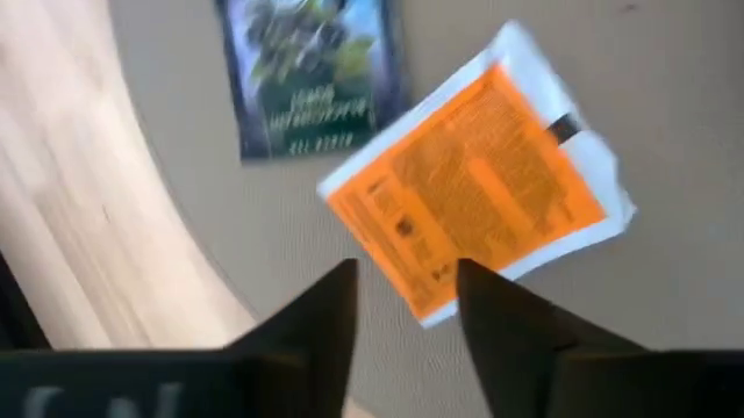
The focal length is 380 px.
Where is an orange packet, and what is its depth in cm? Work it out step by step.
Position in the image: (477, 191)
Edges: (417, 105), (542, 264)
Span in the image = √((542 − 417)² + (264 − 105)²) = 202 px
Real span ≈ 6.4 cm
Distance = focal length × real span / span in the image = 380 × 6.4 / 202 = 12.0 cm
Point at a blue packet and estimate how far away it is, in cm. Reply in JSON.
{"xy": [310, 71], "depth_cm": 13.0}
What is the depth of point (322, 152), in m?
0.136
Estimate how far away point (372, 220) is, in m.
0.129
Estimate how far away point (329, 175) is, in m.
0.135
